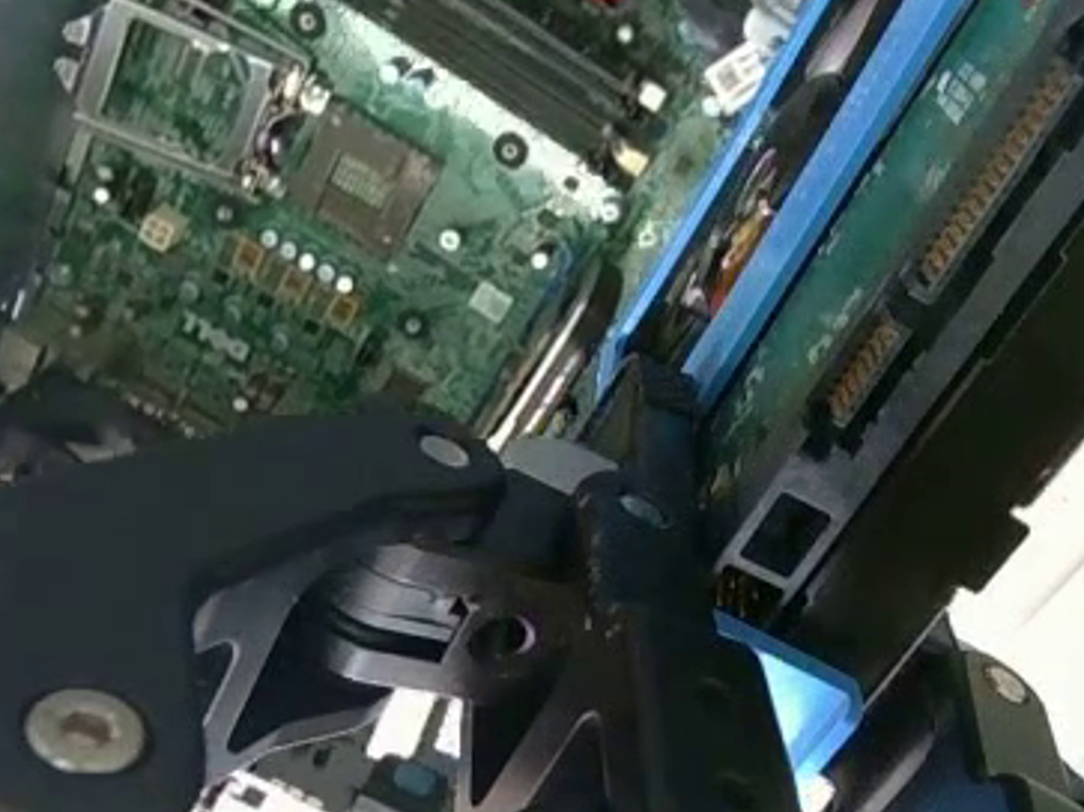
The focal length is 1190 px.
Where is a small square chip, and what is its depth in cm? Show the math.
Location: (365, 183)
Edge pixels: (308, 155), (419, 213)
Size in pixels = √((419 - 308)² + (213 - 155)²) = 125 px
True size ≈ 4.1 cm
Depth = focal length × true size / size in pixels = 1190 × 4.1 / 125 = 39.0 cm
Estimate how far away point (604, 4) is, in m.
0.349
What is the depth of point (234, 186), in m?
0.403
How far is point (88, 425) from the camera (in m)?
0.388
